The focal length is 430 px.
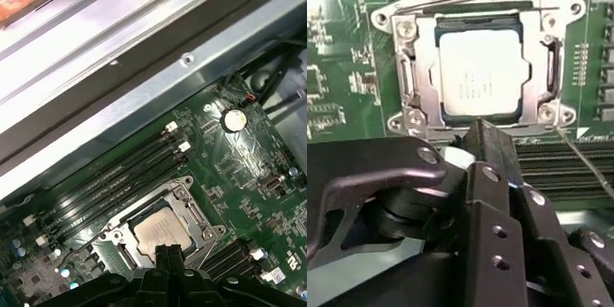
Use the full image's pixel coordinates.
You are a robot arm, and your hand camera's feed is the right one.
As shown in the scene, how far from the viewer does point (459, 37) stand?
0.206 meters

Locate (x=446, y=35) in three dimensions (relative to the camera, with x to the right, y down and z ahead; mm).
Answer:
(-7, -56, 206)

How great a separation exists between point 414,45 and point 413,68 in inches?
0.47

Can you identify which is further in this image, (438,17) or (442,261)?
(438,17)

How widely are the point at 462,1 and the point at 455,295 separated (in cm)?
16.2

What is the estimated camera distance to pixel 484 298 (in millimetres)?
70

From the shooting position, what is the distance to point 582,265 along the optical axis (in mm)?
94

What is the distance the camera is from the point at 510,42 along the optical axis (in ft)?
0.679

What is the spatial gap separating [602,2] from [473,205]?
0.495 feet

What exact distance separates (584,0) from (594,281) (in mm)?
156

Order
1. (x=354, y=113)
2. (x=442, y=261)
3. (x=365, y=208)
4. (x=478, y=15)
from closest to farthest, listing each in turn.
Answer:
(x=442, y=261), (x=365, y=208), (x=478, y=15), (x=354, y=113)

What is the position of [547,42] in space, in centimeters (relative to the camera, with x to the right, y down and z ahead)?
(4.3, -5.5, 21.2)

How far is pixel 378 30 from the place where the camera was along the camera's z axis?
0.698ft

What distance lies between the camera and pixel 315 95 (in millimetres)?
229

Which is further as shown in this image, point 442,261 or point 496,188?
point 496,188

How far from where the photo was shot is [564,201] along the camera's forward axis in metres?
0.257

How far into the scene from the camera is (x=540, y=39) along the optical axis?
0.211m
